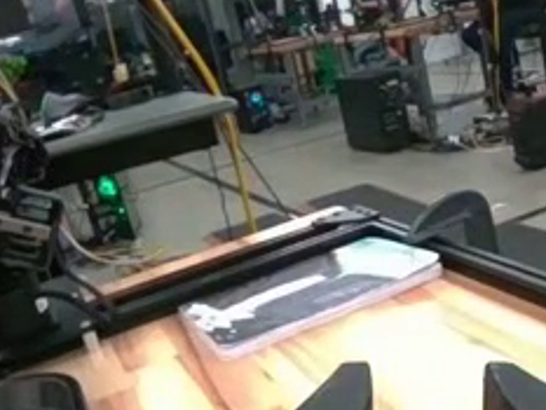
the spot at pixel 315,282 depth - 2.3 ft
farther target (the spot at pixel 462,83, the spot at pixel 312,108) - the spot at pixel 312,108
3D dist the spot at pixel 312,108 to the spot at pixel 462,83 - 4.3 ft
